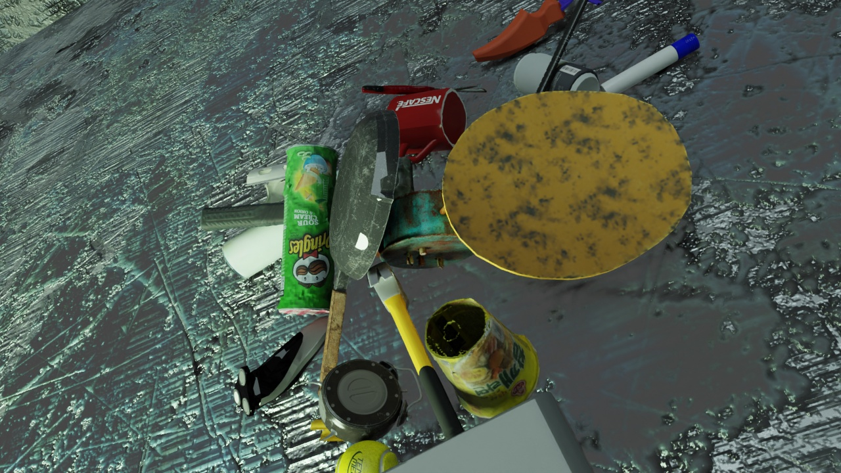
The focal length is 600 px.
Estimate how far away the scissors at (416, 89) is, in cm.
95.9
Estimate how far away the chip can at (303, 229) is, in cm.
79.8
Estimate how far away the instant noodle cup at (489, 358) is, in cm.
61.8
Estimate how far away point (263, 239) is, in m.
0.879
